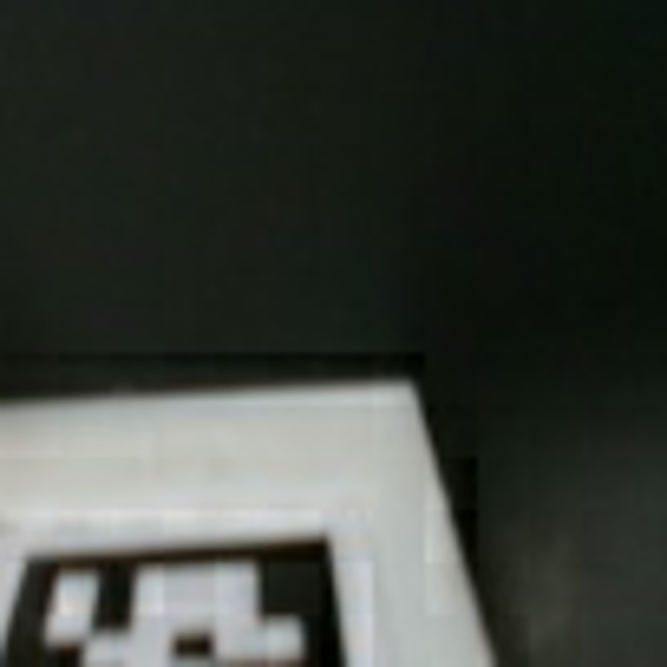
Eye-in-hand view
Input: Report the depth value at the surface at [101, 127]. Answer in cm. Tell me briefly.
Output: About 8.0 centimetres.
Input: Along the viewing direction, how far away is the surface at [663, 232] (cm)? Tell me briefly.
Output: 8.5 centimetres or so.
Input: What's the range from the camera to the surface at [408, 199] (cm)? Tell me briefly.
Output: 8.3 centimetres, roughly.
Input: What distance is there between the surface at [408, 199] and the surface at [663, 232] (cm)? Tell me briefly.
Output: About 2.0 centimetres, straight-line.
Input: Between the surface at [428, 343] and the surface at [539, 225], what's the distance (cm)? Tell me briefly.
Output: Somewhere around 1.0 centimetres.
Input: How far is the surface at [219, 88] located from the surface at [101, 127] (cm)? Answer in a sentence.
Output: They're about 0.9 centimetres apart.
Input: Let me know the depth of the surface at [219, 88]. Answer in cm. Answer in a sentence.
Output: I'd estimate 8.0 centimetres.
